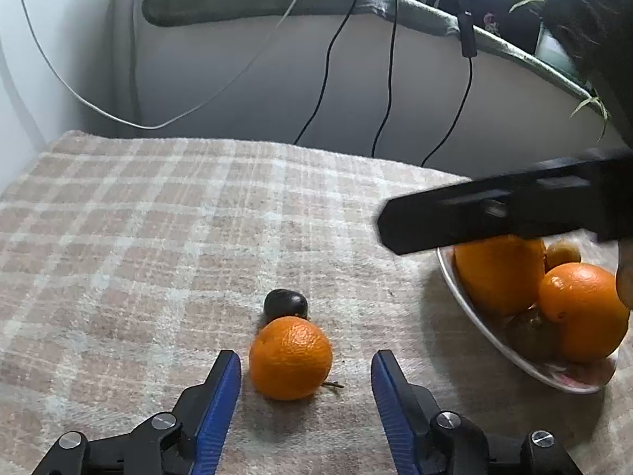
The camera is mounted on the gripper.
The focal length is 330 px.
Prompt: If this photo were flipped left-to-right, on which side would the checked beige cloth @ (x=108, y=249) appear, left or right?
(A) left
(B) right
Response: (B)

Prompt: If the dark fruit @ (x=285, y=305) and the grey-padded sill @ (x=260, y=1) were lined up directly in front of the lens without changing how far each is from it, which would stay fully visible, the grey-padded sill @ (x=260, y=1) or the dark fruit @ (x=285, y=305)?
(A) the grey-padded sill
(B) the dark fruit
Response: (B)

